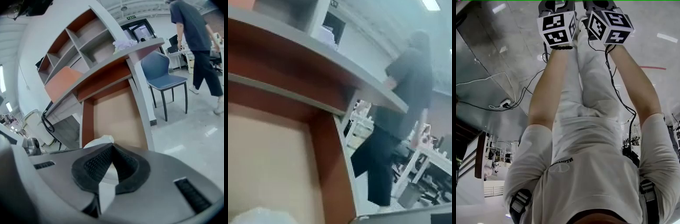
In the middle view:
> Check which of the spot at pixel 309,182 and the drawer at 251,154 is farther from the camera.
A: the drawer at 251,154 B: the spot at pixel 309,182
B: the spot at pixel 309,182
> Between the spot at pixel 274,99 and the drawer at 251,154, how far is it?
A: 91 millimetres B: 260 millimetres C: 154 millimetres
A: 91 millimetres
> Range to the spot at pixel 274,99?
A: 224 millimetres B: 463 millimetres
A: 224 millimetres
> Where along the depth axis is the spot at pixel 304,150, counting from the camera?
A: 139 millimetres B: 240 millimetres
B: 240 millimetres
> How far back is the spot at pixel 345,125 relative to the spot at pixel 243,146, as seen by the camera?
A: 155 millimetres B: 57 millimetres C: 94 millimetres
C: 94 millimetres
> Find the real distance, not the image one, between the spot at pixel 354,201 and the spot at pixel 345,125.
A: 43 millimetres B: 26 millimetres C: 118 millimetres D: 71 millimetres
C: 118 millimetres
